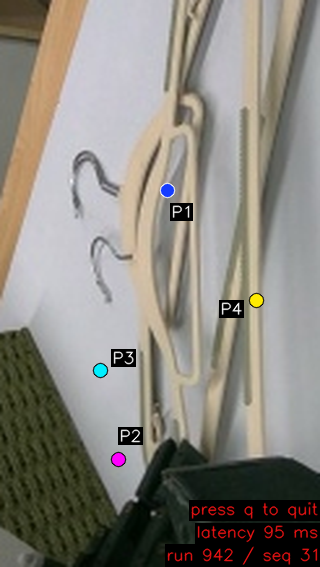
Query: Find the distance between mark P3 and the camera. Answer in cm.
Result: approximately 47.5 centimetres
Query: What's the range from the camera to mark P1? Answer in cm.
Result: approximately 37.6 centimetres
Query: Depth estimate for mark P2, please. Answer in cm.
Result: approximately 46.6 centimetres
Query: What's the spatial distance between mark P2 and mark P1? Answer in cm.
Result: approximately 22.6 centimetres
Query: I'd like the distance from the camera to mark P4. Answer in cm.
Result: approximately 30.6 centimetres
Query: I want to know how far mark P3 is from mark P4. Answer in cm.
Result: approximately 20.7 centimetres
